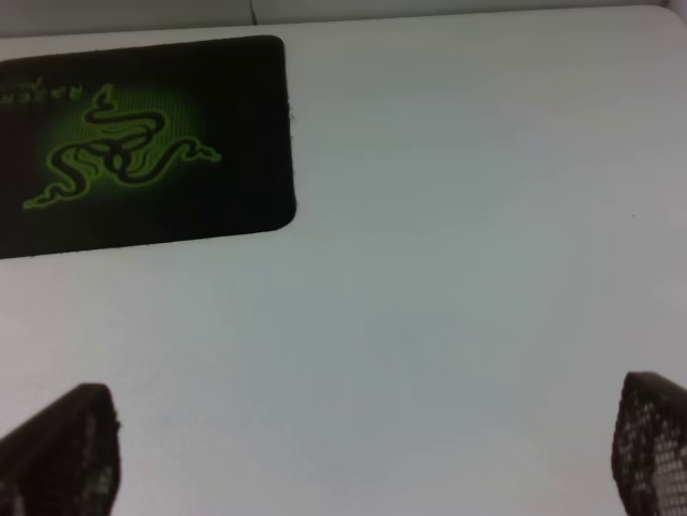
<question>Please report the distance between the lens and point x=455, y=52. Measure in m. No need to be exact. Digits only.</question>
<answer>0.61</answer>
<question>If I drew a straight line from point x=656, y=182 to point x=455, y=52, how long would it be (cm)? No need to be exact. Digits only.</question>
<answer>22</answer>
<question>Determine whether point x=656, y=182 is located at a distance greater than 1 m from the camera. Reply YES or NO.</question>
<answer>NO</answer>
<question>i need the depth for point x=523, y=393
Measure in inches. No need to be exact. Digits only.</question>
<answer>16</answer>
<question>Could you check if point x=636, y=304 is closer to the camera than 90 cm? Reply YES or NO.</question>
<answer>YES</answer>
